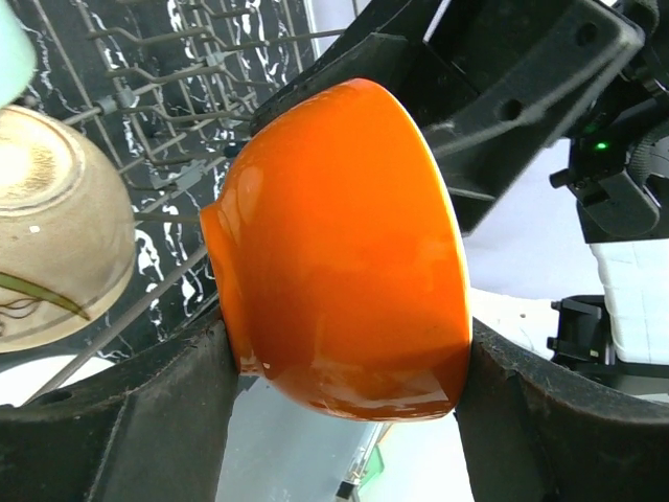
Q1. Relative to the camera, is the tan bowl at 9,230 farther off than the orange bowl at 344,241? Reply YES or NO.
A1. YES

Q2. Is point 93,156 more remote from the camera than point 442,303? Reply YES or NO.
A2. YES

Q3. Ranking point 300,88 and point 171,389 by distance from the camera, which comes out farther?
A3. Point 300,88 is further.

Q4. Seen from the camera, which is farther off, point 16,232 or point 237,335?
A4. I'd go with point 16,232.

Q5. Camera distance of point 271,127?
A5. That's 12.4 centimeters.

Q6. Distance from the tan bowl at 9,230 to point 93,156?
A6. Looks like 5.4 centimeters.

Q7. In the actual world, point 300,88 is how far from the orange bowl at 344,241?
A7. About 10.5 centimeters apart.

